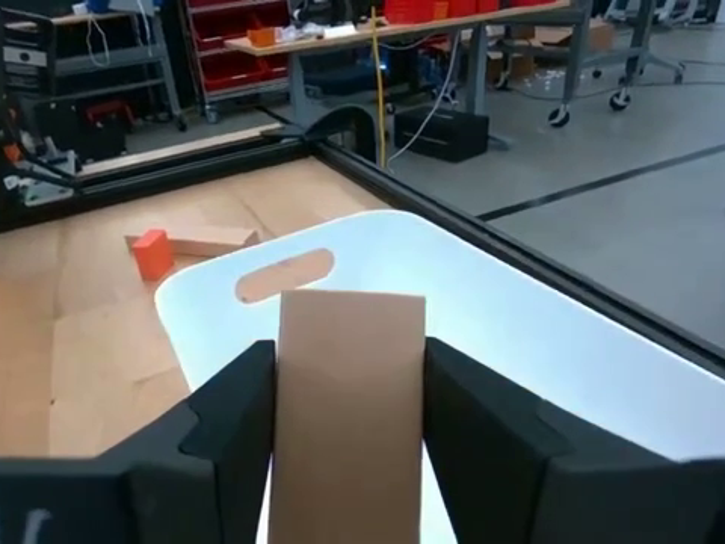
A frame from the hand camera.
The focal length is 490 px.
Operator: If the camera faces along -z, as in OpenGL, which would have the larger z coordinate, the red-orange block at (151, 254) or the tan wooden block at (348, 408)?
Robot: the tan wooden block
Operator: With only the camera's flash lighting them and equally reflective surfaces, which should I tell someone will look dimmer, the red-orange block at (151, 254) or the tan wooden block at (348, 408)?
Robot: the red-orange block
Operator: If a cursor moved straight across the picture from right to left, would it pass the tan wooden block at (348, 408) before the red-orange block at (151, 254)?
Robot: yes
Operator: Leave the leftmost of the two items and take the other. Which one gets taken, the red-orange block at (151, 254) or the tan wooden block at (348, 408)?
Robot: the tan wooden block
